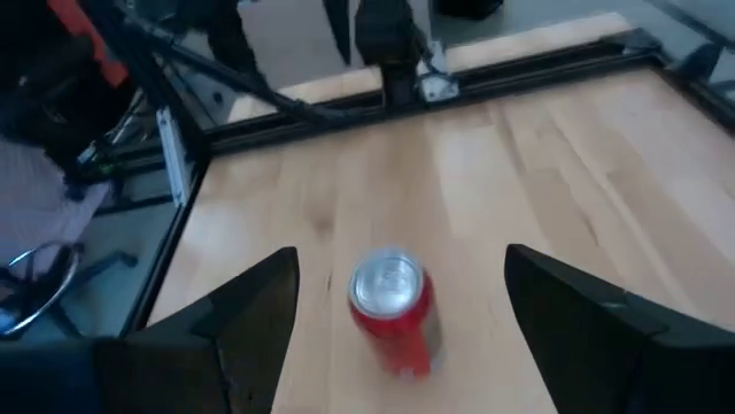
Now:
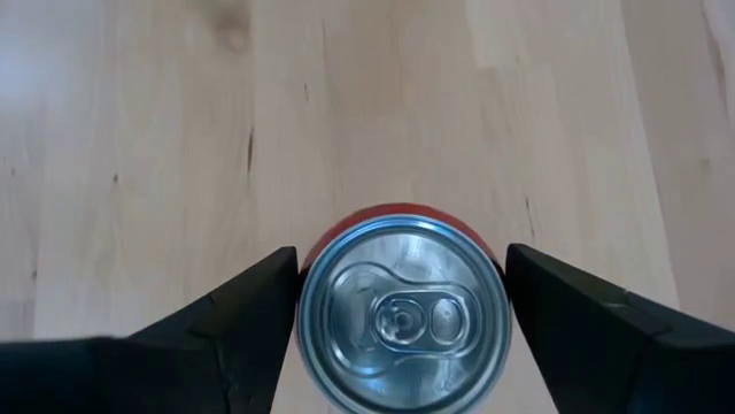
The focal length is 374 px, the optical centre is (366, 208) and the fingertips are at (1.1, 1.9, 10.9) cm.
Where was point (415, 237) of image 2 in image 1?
[395, 260]
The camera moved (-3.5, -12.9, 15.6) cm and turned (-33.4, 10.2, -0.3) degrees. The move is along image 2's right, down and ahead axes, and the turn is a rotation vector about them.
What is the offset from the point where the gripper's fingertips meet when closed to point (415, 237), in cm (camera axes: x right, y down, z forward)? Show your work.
Same point in image 1: (395, 260)
Lens distortion: small
With the camera's turn undone = (395, 260) rotated by (33.4, -10.2, 0.3) degrees = (326, 29)
Parallax in y = 29 - 237 = -208 px
Pixels from centre = 29 - 208 = -179 px
Depth = (focal length × move down - pixels from centre × move ahead) / parallax = (374 × (-12.9) - (-179) × 15.6) / (-208) = (-4824.6 - (-2792.4)) / (-208) = -2032.2 / (-208) = 9.8 cm
Right of the camera = (x - centre x) × depth / focal length = (415 - 366) × 9.8 / 374 = 1.3 cm
Down from the camera = (y - centre y) × depth / focal length = (237 - 208) × 9.8 / 374 = 0.8 cm
From the fingertips = (right, down, depth) - fingertips = (1.3, 0.8, 9.8) - (1.1, 1.9, 10.9) = (0.2, -1.1, -1.1) cm
Would the fingertips close on that exact spot? maybe
